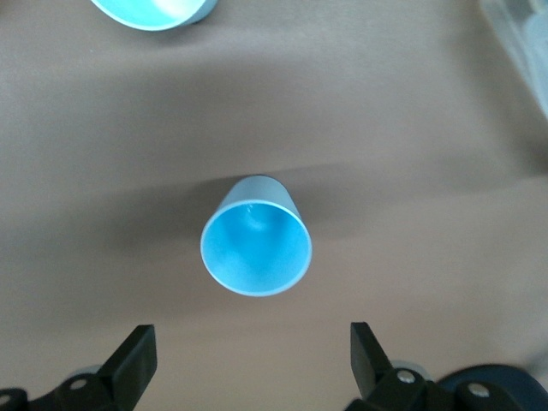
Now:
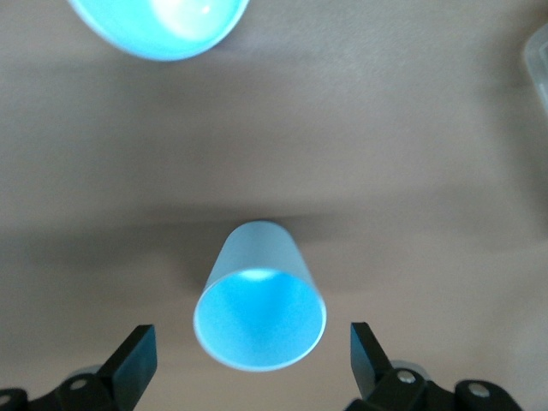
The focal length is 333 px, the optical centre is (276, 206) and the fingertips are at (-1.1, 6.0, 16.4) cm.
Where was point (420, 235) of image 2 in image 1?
[405, 181]
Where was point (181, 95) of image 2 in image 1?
[180, 68]
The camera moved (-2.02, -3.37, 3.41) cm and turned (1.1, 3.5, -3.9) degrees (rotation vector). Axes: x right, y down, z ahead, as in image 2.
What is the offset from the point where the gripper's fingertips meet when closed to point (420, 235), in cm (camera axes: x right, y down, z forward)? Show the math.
Match in image 1: (405, 181)
Lens distortion: small
Without the rotation = (405, 181) rotated by (-1.1, -3.5, 3.9) degrees = (383, 196)
Disparity in y = 196 - 235 = -39 px
Pixels from centre = 196 - 206 = -10 px
Depth = (focal length * move down - pixels from centre * move ahead) / disparity = (333 * (-3.37) - (-10) * 3.41) / (-39) = (-1122.21 - (-34.1)) / (-39) = -1088.11 / (-39) = 27.9 cm
Right of the camera = (x - centre x) * depth / focal length = (420 - 276) * 27.9 / 333 = 12.1 cm
Down from the camera = (y - centre y) * depth / focal length = (235 - 206) * 27.9 / 333 = 2.4 cm
From the fingertips = (right, down, depth) - fingertips = (12.1, 2.4, 27.9) - (-1.1, 6.0, 16.4) = (13.2, -3.6, 11.5) cm
Between the fingers? no
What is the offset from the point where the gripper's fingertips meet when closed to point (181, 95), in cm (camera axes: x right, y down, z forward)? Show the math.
Match in image 1: (180, 68)
Lens distortion: small
Without the rotation = (180, 68) rotated by (-1.1, -3.5, 3.9) degrees = (168, 66)
Disparity in y = 66 - 95 = -29 px
Pixels from centre = 66 - 206 = -140 px
Depth = (focal length * move down - pixels from centre * move ahead) / disparity = (333 * (-3.37) - (-140) * 3.41) / (-29) = (-1122.21 - (-477.4)) / (-29) = -644.81 / (-29) = 22.2 cm
Right of the camera = (x - centre x) * depth / focal length = (181 - 276) * 22.2 / 333 = -6.3 cm
Down from the camera = (y - centre y) * depth / focal length = (95 - 206) * 22.2 / 333 = -7.4 cm
From the fingertips = (right, down, depth) - fingertips = (-6.3, -7.4, 22.2) - (-1.1, 6.0, 16.4) = (-5.2, -13.4, 5.8) cm
Between the fingers? no
